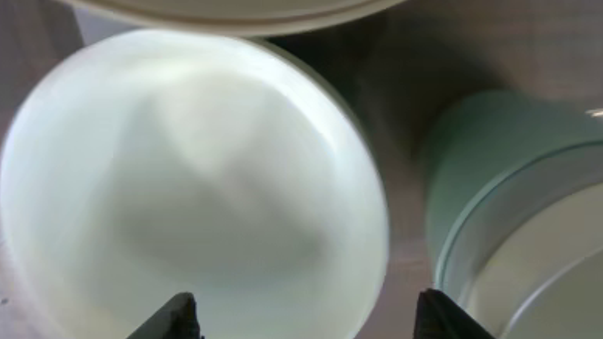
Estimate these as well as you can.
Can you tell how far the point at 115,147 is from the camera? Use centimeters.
~19.8 cm
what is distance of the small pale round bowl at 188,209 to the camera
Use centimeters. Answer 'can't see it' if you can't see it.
~21.2 cm
